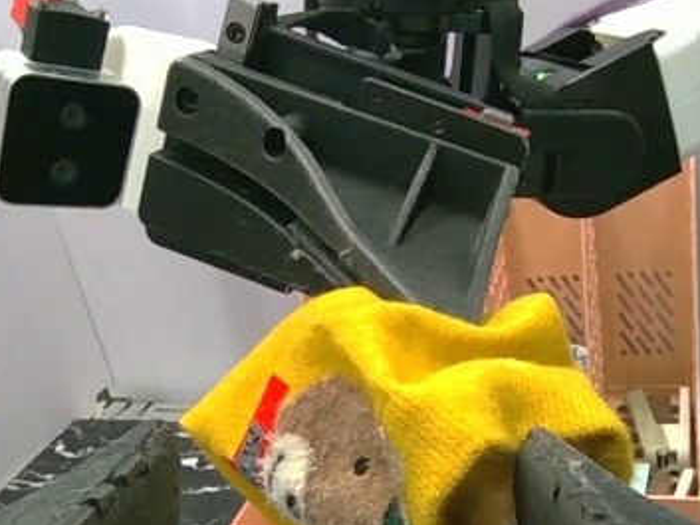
**Question:** is the surface at (353, 254) further away than 19 inches from cam
**Answer:** No.

**Question:** Can you tell how far the surface at (292, 86) is from the camera in inches?
**Answer:** It's about 10.1 inches away.

**Question:** what is distance of the surface at (328, 385) to the camera
(in inches)
**Answer:** Approximately 6.3 inches.

**Question:** How much extra depth does the surface at (161, 359) have over the surface at (326, 399) in inches?
**Answer:** My estimate is 34.5 inches.

